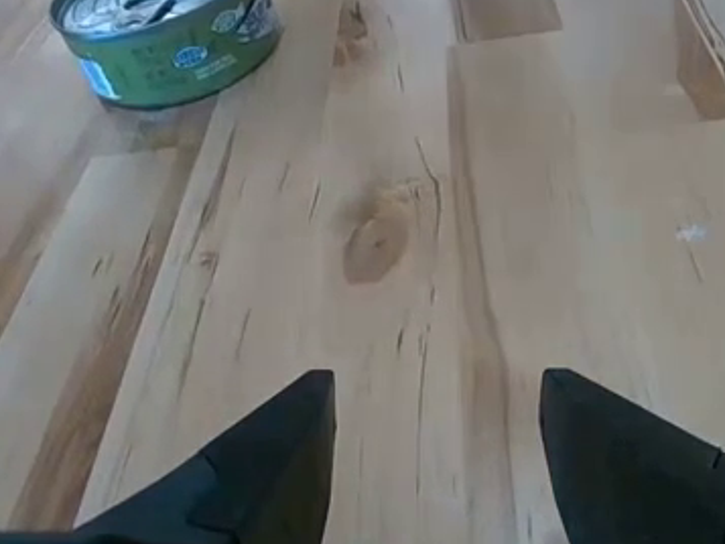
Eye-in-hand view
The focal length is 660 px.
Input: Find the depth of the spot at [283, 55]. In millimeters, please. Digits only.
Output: 269
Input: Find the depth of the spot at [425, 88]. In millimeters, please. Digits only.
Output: 234
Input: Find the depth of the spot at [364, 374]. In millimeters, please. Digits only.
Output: 158
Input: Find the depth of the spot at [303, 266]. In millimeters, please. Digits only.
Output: 187
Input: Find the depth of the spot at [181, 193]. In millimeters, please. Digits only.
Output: 221
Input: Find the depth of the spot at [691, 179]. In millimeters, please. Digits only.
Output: 179
